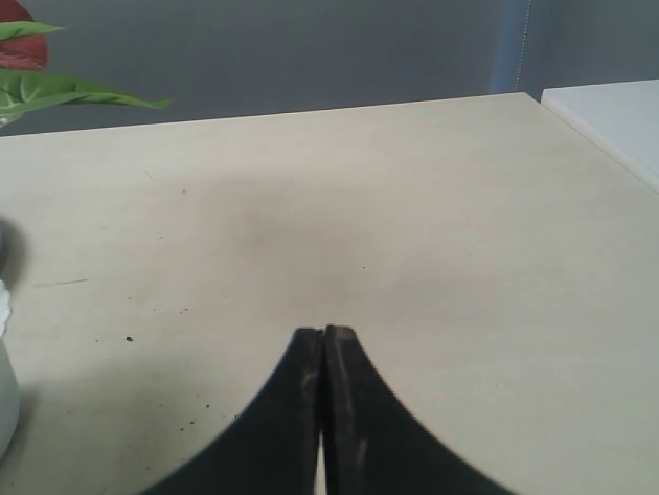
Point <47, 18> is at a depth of 808 millimeters.
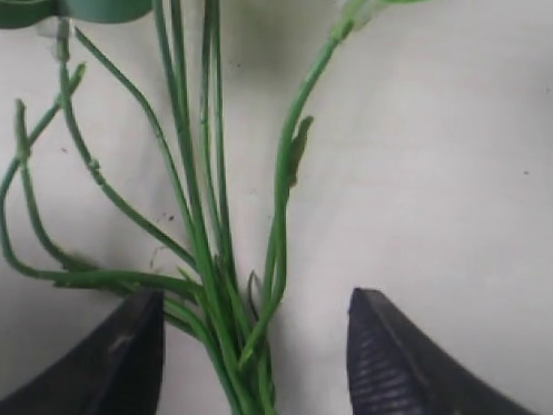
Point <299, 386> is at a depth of 201 millimeters.
